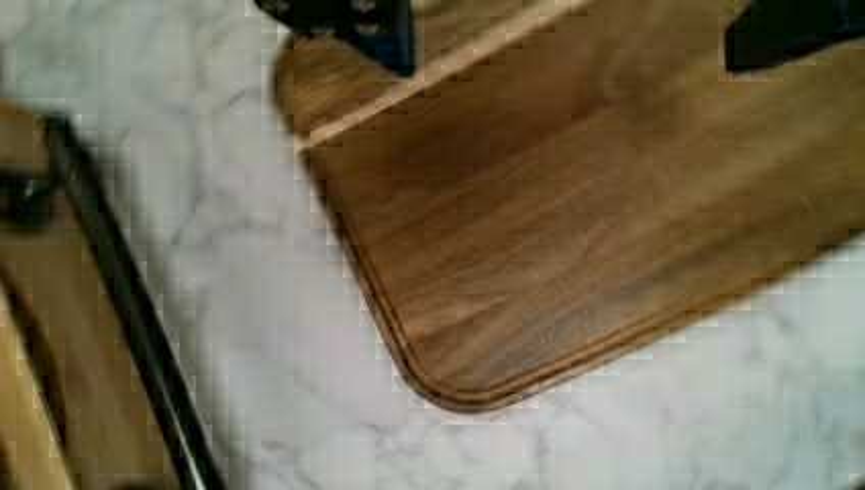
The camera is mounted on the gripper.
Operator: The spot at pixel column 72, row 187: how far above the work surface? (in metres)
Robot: It's 0.080 m up.
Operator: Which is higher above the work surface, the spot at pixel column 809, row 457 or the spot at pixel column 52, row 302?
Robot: The spot at pixel column 52, row 302 is higher.
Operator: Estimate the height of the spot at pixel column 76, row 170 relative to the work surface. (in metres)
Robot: Its height is 0.077 m.
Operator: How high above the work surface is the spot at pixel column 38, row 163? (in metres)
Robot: It's 0.078 m up.
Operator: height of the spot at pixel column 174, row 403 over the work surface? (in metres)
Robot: Its height is 0.090 m.
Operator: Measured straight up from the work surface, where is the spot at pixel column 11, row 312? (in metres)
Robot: It's 0.122 m up.
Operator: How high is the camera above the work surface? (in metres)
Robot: It's 0.442 m up.
